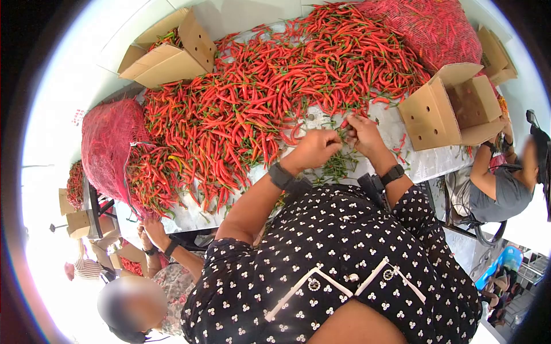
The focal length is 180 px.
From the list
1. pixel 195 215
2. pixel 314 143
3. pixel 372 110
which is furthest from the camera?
pixel 195 215

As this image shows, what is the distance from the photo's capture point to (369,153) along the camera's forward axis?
357mm

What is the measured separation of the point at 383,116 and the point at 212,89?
523 mm

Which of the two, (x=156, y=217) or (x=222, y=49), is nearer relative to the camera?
(x=222, y=49)

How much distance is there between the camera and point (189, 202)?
0.512 metres

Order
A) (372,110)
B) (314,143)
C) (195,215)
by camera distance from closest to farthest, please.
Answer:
(314,143), (372,110), (195,215)

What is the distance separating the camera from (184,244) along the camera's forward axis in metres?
0.534

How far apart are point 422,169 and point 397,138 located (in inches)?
5.28

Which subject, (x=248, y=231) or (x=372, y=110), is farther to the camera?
(x=372, y=110)

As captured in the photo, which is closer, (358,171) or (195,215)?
(358,171)

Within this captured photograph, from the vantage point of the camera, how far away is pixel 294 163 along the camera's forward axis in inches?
13.46

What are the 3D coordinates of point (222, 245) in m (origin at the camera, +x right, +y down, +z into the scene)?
(-0.111, 0.102, 0.256)

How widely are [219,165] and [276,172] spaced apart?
201mm

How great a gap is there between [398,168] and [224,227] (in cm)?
37.0

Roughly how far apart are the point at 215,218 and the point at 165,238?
8.15 inches

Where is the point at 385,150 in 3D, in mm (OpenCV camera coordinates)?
(197, -65, 328)

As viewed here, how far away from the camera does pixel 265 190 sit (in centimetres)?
34.2

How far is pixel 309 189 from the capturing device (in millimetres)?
381

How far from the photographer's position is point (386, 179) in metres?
0.328

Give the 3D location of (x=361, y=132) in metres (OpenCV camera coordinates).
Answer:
(0.154, -0.108, 0.356)

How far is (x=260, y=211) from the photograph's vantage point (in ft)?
1.121

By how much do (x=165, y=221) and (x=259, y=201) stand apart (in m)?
0.456

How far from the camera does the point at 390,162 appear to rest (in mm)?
326
